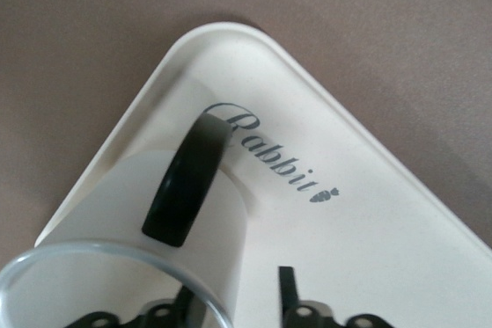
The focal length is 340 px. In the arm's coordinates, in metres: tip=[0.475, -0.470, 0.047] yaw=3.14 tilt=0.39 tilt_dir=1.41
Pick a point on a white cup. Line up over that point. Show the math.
White cup: pixel (136, 209)
Spot straight below the gripper: (241, 297)
Error right in the image ≈ -0.035 m
Error up in the image ≈ 0.059 m
Image right, in the arm's axes = (cos(yaw), sin(yaw)) = (cos(3.14), sin(3.14)) = (-1.000, 0.002)
Image up, in the arm's axes = (-sin(yaw), cos(yaw)) = (-0.002, -1.000)
Move = error right * image right + error up * image up = -0.035 * (-1.000, 0.002) + 0.059 * (-0.002, -1.000) = (0.035, -0.059) m
Target = tip + move = (0.475, -0.470) + (0.035, -0.059) = (0.510, -0.529) m
Length of the move = sqrt(0.035^2 + (-0.059)^2) = 0.069 m
Lined up before the move (within 0.02 m)? 0.069 >= 0.02, so no
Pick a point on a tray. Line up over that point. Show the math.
Tray: pixel (392, 244)
Spot straight below the gripper: (241, 297)
Error right in the image ≈ 0.086 m
Error up in the image ≈ -0.008 m (as if seen from straight overhead; perspective puts the point's pixel above the landing spot)
Image right, in the arm's axes = (cos(yaw), sin(yaw)) = (cos(3.14), sin(3.14)) = (-1.000, 0.002)
Image up, in the arm's axes = (-sin(yaw), cos(yaw)) = (-0.002, -1.000)
Move = error right * image right + error up * image up = 0.086 * (-1.000, 0.002) + (-0.008) * (-0.002, -1.000) = (-0.086, 0.008) m
Target = tip + move = (0.475, -0.470) + (-0.086, 0.008) = (0.389, -0.462) m
Length of the move = sqrt((-0.086)^2 + 0.008^2) = 0.086 m
Lined up before the move (within 0.02 m)? 0.086 >= 0.02, so no
